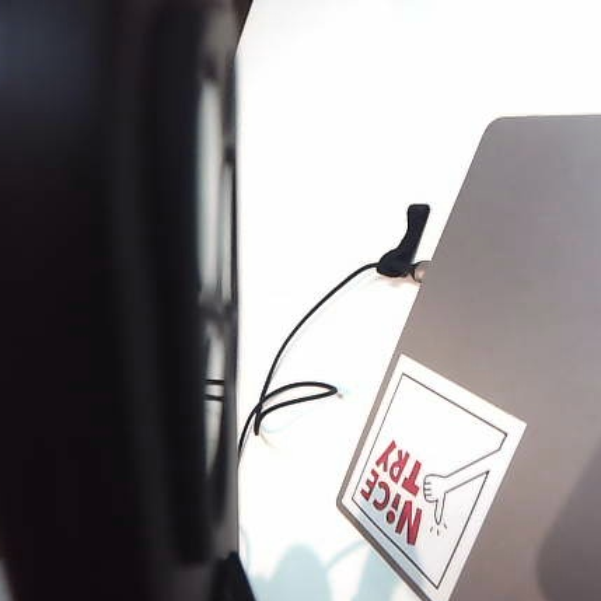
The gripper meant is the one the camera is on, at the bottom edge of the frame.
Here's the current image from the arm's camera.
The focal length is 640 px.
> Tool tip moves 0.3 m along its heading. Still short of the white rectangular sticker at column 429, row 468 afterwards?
Nope.
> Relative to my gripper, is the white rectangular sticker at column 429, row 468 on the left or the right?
Right.
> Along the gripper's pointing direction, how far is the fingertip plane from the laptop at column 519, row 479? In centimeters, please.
13.3 cm.
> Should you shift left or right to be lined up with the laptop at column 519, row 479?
Right.
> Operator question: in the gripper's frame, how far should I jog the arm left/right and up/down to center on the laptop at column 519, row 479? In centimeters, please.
Right: 11.5 cm / down: 10.6 cm.
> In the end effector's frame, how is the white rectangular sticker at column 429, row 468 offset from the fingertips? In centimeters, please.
Right: 9.0 cm / down: 13.4 cm / forward: 16.8 cm.
